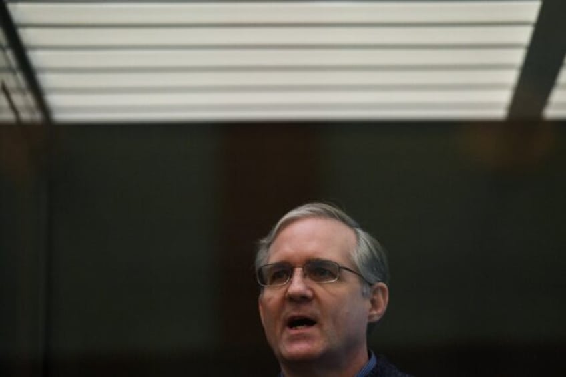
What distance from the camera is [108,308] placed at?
1522 centimetres

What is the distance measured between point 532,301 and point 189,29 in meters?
3.06

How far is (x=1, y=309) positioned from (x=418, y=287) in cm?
325

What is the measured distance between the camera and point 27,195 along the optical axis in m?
14.3

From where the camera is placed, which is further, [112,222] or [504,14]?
[112,222]

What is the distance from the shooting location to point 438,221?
15.3m

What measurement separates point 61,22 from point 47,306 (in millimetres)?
2529

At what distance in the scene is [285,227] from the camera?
228 inches

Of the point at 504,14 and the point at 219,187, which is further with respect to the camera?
the point at 219,187

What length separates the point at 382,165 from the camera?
50.2 ft

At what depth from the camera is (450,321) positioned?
598 inches

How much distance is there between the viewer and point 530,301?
49.2ft

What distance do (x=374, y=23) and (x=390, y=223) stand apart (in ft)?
7.95

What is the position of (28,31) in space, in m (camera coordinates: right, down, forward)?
(-1.43, -0.88, 13.37)

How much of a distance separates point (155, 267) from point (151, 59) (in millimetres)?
1962

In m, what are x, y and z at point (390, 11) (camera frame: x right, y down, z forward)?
(0.60, -0.98, 13.18)

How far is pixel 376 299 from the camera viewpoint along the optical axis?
573 cm

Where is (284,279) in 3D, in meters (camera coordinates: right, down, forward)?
(0.00, 0.21, 5.46)

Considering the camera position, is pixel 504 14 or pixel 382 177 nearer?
pixel 504 14

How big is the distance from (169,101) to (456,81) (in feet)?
5.97

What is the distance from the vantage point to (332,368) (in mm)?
5336
